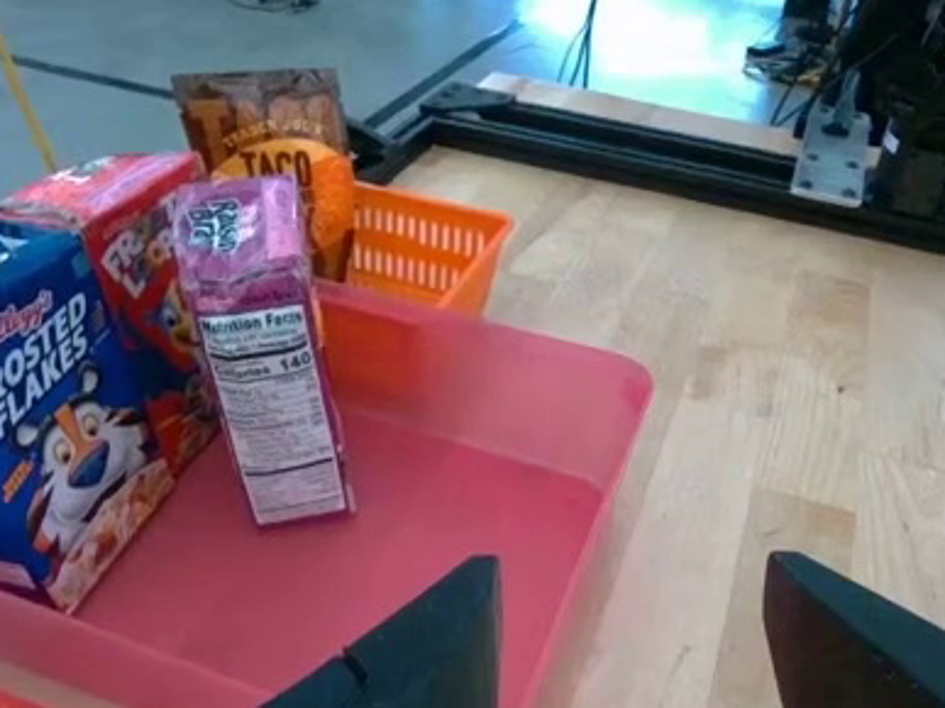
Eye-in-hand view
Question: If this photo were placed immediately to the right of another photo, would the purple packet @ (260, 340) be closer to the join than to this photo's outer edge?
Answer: yes

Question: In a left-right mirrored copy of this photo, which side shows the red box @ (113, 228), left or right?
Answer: right

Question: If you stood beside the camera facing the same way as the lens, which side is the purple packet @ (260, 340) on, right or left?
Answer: left

